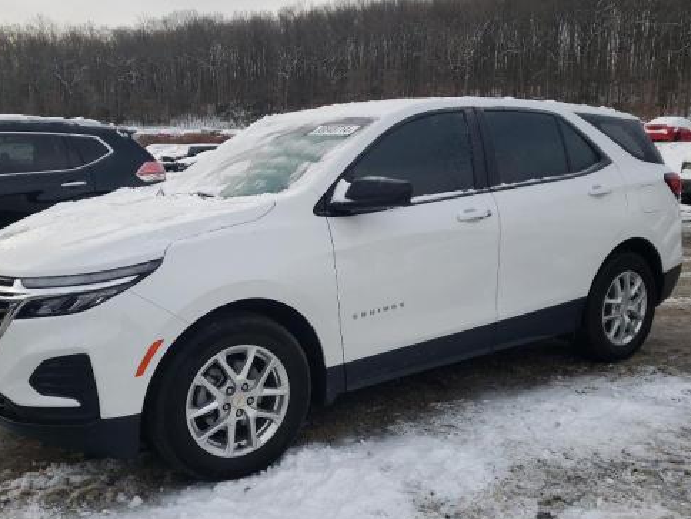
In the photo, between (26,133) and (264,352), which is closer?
(264,352)

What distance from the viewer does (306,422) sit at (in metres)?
3.78

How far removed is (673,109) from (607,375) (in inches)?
2679

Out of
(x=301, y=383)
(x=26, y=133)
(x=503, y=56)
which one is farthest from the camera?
(x=503, y=56)

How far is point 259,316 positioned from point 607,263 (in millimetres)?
2618

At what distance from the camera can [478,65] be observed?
81341 millimetres

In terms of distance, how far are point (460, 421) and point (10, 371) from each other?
2.31 metres

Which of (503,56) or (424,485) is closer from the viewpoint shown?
(424,485)

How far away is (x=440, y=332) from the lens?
3749 millimetres

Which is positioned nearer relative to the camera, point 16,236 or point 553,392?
point 16,236

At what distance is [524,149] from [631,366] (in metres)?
1.69

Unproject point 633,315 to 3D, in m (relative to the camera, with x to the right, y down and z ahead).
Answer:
(1.99, 0.39, 4.84)

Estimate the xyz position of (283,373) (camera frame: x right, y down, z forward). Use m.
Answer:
(-0.29, 0.54, 3.18)

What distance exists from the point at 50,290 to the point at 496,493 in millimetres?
2099

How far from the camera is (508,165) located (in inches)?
164

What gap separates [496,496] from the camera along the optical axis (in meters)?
2.99

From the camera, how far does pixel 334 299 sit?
331 cm

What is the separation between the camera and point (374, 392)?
4270mm

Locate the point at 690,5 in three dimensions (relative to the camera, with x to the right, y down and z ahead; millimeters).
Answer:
(34204, -25209, 70833)

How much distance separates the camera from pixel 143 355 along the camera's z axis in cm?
279

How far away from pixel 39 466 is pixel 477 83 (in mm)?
82558

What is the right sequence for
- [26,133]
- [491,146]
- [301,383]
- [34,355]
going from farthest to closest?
[26,133]
[491,146]
[301,383]
[34,355]

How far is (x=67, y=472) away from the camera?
3.17m
